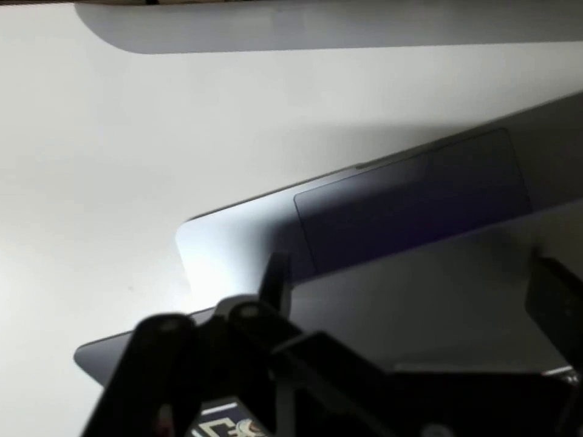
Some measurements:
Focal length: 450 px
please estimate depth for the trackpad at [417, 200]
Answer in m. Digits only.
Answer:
0.274
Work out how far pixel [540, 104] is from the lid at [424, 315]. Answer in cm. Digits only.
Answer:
16.9
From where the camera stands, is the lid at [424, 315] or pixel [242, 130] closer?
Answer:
lid at [424, 315]
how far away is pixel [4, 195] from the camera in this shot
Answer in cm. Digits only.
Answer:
33.6
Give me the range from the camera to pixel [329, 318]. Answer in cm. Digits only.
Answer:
17.9
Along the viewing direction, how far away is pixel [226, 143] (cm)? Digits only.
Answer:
29.9
